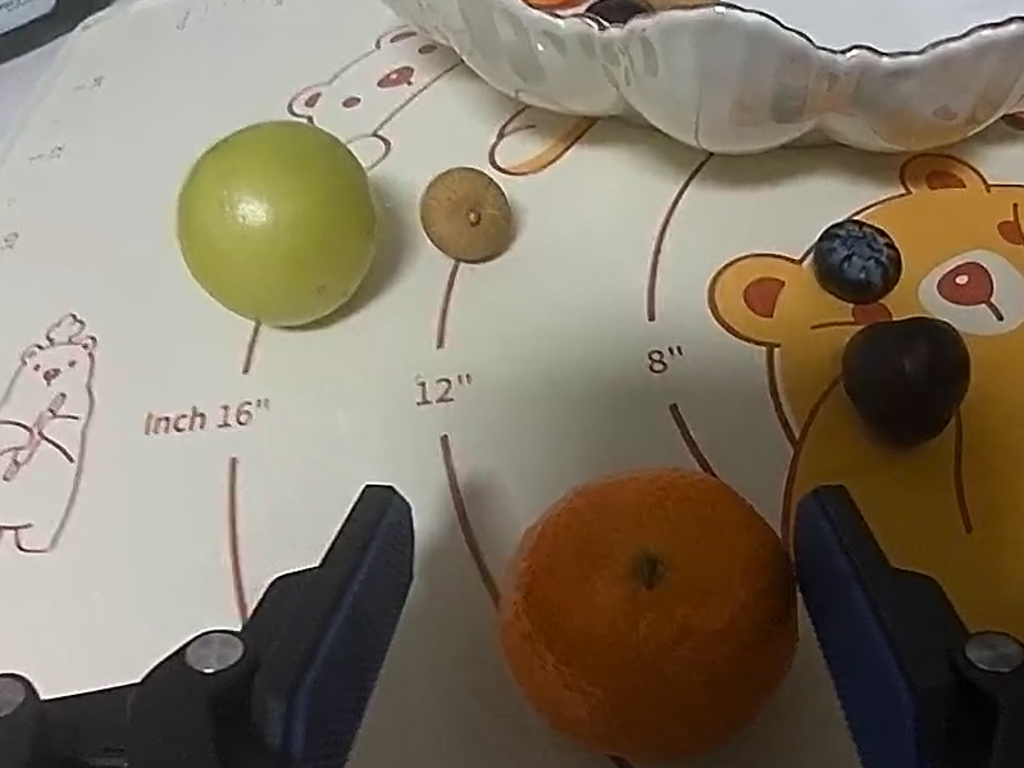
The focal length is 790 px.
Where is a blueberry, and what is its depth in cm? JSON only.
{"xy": [860, 257], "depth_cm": 17.7}
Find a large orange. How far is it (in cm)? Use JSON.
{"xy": [649, 613], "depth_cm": 10.1}
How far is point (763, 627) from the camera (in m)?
0.103
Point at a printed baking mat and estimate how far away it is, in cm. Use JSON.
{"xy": [124, 222], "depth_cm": 21.7}
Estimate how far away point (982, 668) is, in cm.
7.0
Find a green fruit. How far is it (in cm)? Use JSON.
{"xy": [277, 222], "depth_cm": 15.8}
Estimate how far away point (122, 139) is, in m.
0.249
